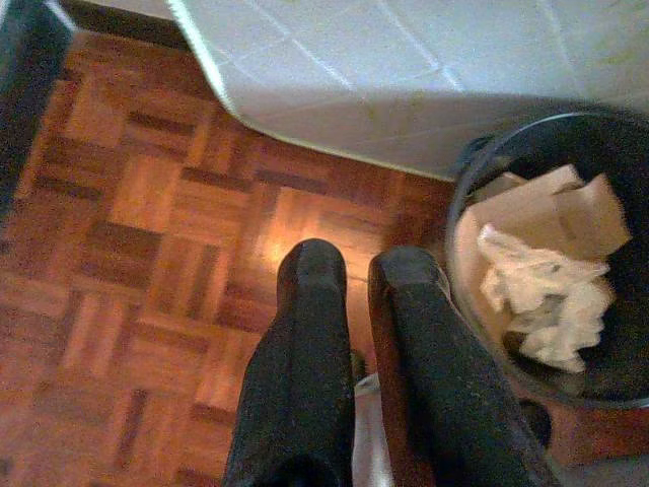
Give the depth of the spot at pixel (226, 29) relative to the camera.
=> Roughly 0.425 m from the viewpoint.
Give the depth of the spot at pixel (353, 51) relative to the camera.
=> Roughly 0.415 m from the viewpoint.
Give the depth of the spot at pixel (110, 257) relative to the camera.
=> Roughly 0.683 m from the viewpoint.
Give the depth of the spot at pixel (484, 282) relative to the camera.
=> Roughly 0.530 m from the viewpoint.
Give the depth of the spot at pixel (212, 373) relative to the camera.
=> Roughly 0.650 m from the viewpoint.
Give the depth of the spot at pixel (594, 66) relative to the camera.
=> Roughly 0.360 m from the viewpoint.
